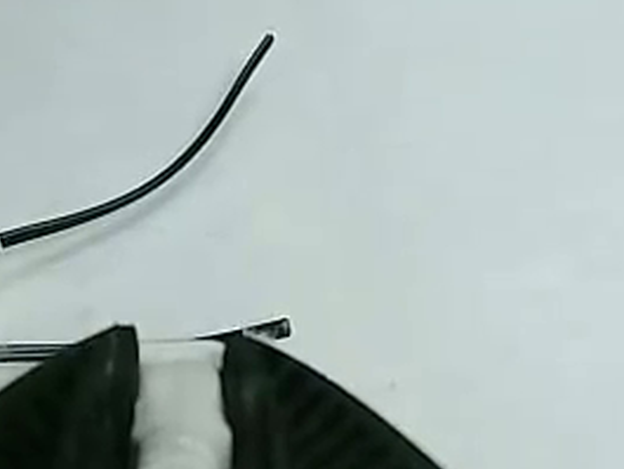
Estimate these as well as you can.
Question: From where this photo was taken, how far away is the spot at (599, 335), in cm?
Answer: 32.7

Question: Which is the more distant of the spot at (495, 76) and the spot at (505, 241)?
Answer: spot at (495, 76)

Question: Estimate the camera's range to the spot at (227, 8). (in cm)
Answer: 43.8

